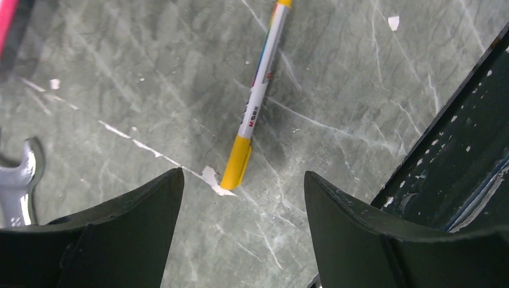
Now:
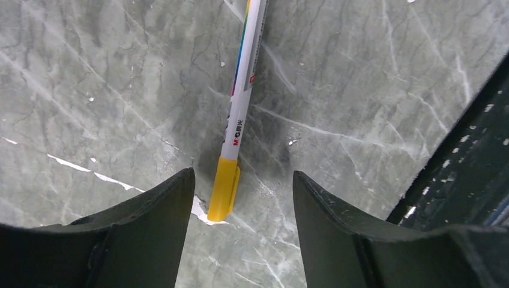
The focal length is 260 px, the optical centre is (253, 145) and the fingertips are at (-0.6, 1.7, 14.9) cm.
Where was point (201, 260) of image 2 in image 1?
[209, 227]
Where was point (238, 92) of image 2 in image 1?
[258, 83]
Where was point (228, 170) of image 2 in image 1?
[242, 148]
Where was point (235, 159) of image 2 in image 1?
[249, 138]
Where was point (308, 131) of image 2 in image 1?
[308, 123]
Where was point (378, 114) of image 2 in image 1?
[365, 114]
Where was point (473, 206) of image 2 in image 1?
[442, 202]
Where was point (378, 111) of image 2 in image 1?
[365, 112]
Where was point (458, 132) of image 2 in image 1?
[430, 136]
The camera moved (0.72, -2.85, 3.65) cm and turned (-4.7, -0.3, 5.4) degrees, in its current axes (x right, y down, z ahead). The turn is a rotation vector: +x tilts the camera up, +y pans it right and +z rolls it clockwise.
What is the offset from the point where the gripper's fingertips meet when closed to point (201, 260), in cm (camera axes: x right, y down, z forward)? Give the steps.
In image 1: (209, 227)
Lens distortion: small
With the camera's turn undone = (209, 227) rotated by (4.7, 0.3, -5.4) degrees = (218, 208)
Parallax in y = 208 - 260 = -52 px
Pixels from centre = 208 - 145 = 63 px
Depth = (focal length · move down - pixels from centre · move ahead) / parallax = (260 · (-2.85) - 63 · 3.65) / (-52) = (-741 - 229.95) / (-52) = -970.95 / (-52) = 18.7 cm
Right of the camera = (x - centre x) · depth / focal length = (201 - 253) · 18.7 / 260 = -3.7 cm
Down from the camera = (y - centre y) · depth / focal length = (260 - 145) · 18.7 / 260 = 8.3 cm
From the fingertips = (right, down, depth) - fingertips = (-3.7, 8.3, 18.7) - (-0.6, 1.7, 14.9) = (-3.1, 6.6, 3.8) cm
Between the fingers? no
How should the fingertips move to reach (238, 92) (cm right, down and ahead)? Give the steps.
In image 1: (258, 83)
Lens distortion: small
With the camera's turn undone = (258, 83) rotated by (4.7, 0.3, -5.4) degrees = (252, 60)
Parallax in y = 60 - 92 = -32 px
Pixels from centre = 60 - 145 = -85 px
Depth = (focal length · move down - pixels from centre · move ahead) / parallax = (260 · (-2.85) - (-85) · 3.65) / (-32) = (-741 - (-310.25)) / (-32) = -430.75 / (-32) = 13.5 cm
Right of the camera = (x - centre x) · depth / focal length = (238 - 253) · 13.5 / 260 = -0.8 cm
Down from the camera = (y - centre y) · depth / focal length = (92 - 145) · 13.5 / 260 = -2.8 cm
From the fingertips = (right, down, depth) - fingertips = (-0.8, -2.8, 13.5) - (-0.6, 1.7, 14.9) = (-0.2, -4.5, -1.4) cm
Between the fingers? no
